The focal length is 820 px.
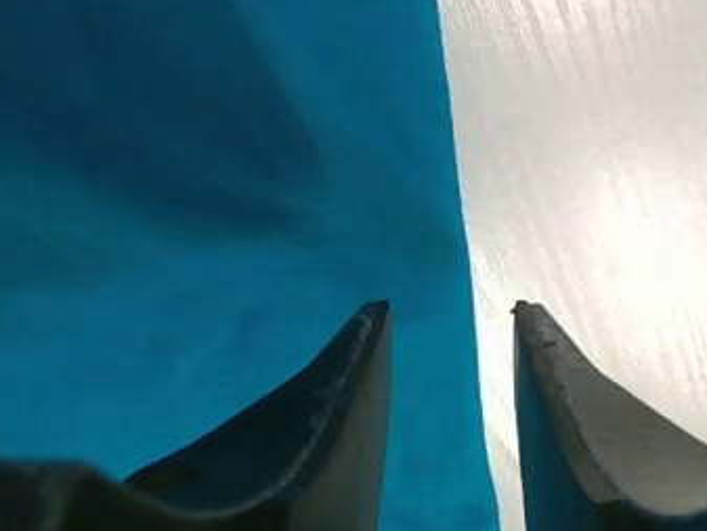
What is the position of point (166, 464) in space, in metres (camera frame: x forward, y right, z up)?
(0.084, -0.018, -0.019)

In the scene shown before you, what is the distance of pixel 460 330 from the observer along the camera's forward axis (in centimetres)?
18.2

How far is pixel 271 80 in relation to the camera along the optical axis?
0.468 feet

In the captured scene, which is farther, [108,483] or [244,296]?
[244,296]

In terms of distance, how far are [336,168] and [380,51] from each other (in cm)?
2.4

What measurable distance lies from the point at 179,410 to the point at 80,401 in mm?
19

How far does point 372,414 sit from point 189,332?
6.3 centimetres

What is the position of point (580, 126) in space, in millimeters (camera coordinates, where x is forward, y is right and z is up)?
(164, 46, 28)

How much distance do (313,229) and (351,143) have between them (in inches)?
0.76

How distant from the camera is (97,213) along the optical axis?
15.1 cm

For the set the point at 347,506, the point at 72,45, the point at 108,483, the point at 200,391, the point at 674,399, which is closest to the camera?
the point at 108,483

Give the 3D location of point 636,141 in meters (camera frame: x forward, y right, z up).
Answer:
(0.169, 0.060, 0.026)

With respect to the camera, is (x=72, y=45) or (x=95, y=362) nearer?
(x=72, y=45)

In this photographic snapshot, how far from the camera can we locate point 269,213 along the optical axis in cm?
15.8

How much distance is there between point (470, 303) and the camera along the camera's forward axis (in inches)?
7.08

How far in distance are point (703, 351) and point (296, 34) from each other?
0.143 m

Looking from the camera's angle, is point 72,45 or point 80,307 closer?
point 72,45

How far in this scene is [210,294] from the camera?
16.6cm

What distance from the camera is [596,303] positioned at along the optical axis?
19.5 centimetres

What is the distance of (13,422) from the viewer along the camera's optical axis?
174mm

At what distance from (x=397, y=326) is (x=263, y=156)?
0.049 m

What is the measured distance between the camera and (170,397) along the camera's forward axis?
7.04 inches

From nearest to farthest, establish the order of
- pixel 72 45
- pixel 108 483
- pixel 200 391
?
pixel 108 483 < pixel 72 45 < pixel 200 391
